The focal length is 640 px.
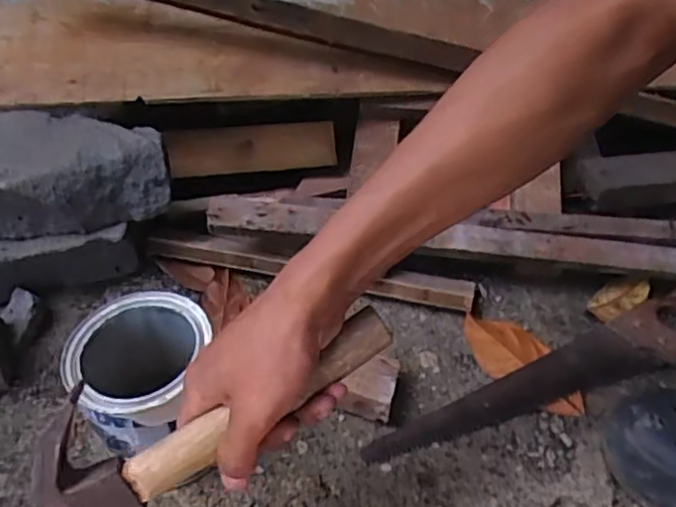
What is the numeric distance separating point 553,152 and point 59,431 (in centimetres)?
31.4

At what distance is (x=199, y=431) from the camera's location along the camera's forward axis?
37.9 cm

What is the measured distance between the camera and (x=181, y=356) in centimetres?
57.9

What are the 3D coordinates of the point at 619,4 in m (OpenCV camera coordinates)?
(0.146, -0.129, 0.319)

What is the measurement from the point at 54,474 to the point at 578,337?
1.643ft

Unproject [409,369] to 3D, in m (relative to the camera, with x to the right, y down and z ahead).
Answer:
(0.073, 0.116, 0.646)

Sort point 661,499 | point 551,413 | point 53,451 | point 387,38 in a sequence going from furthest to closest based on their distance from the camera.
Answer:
point 387,38 > point 551,413 > point 661,499 > point 53,451

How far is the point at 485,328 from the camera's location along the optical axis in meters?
0.665

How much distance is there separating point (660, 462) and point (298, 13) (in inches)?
21.30

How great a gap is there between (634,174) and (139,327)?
56.8 cm

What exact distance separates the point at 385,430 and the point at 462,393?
0.281ft

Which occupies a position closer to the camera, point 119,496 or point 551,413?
point 119,496

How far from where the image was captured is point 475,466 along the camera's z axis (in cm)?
57.6

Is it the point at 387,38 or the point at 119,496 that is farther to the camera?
the point at 387,38

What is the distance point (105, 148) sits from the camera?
2.022ft

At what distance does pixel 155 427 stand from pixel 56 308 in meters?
0.257

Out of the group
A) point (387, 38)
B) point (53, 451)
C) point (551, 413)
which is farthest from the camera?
point (387, 38)

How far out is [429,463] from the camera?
576 millimetres

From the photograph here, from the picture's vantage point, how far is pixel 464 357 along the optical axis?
25.74 inches

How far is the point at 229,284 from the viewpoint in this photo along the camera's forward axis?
2.231 feet

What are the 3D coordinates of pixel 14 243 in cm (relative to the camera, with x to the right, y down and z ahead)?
(-31.3, -1.1, 63.1)

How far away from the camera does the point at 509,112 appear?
344 mm

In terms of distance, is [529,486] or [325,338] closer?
[325,338]
